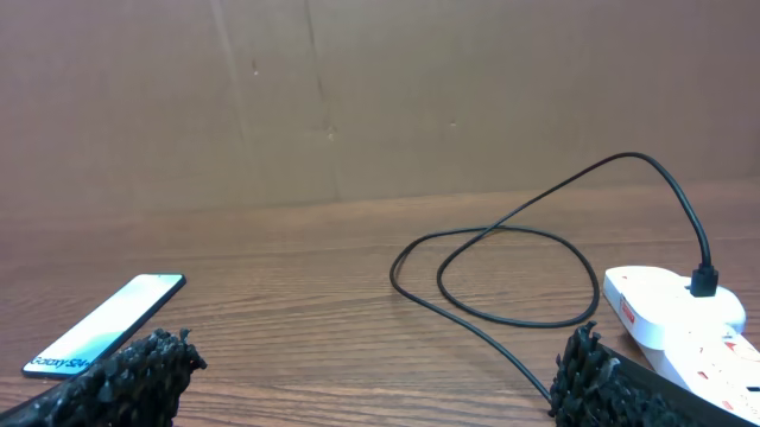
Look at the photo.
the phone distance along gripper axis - 9.8 inches
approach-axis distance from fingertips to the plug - 6.0 inches
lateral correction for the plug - 9.0 inches right
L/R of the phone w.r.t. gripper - Left
